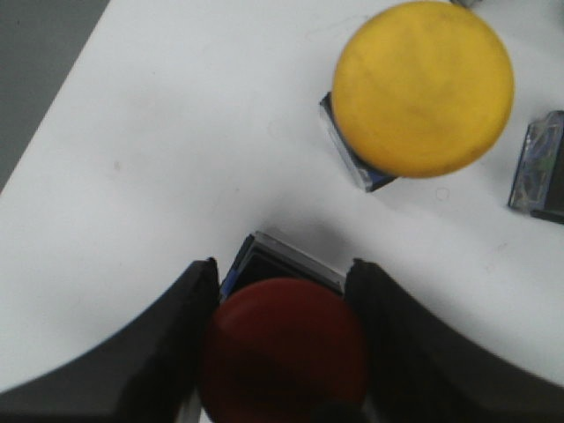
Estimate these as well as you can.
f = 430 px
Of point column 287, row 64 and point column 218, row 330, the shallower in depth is point column 218, row 330.
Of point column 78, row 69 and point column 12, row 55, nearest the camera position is point column 78, row 69.
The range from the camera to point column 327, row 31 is 6.6 inches.
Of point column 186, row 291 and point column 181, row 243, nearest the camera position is point column 186, row 291.
